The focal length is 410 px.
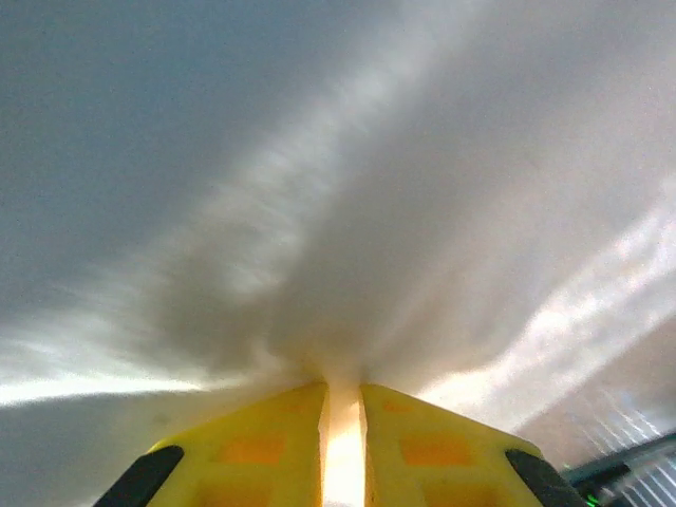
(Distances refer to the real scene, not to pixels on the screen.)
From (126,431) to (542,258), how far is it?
10.6cm

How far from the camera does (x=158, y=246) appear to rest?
0.062 meters

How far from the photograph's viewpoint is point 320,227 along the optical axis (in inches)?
2.80

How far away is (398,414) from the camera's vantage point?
0.244 feet

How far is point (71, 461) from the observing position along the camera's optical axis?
0.086 m

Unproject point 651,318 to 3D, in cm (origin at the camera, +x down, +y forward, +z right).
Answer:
(2.7, 16.9, 13.0)

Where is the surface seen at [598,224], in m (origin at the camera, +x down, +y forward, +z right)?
(-0.007, 0.105, 0.067)

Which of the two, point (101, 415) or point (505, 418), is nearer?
point (101, 415)

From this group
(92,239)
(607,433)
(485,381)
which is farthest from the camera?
(607,433)

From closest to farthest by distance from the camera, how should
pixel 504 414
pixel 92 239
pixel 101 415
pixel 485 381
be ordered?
1. pixel 92 239
2. pixel 101 415
3. pixel 485 381
4. pixel 504 414

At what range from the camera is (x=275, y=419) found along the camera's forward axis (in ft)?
0.236

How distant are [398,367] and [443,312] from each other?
21 mm

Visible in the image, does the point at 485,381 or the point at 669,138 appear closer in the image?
the point at 669,138

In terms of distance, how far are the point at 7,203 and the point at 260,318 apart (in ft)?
0.143

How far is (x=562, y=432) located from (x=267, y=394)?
0.218 metres

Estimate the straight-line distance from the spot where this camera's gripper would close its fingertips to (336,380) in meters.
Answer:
0.012

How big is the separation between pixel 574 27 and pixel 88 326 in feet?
0.299

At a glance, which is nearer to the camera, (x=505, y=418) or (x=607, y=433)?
(x=505, y=418)

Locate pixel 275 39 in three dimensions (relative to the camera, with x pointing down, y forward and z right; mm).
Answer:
(-26, 49, -8)

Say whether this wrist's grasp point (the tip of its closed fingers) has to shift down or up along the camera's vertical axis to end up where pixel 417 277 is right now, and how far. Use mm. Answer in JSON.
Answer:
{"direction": "up", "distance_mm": 29}

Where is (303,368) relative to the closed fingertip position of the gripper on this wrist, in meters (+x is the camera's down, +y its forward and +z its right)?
(-0.008, 0.002, -0.009)

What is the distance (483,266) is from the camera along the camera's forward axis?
0.320ft

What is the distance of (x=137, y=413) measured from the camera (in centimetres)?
8.4

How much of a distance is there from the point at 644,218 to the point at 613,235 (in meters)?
0.010

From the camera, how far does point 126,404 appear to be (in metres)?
0.081

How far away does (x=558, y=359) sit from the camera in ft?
0.519

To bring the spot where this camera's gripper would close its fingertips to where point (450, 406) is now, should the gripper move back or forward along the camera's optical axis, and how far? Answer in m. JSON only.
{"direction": "forward", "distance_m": 0.053}
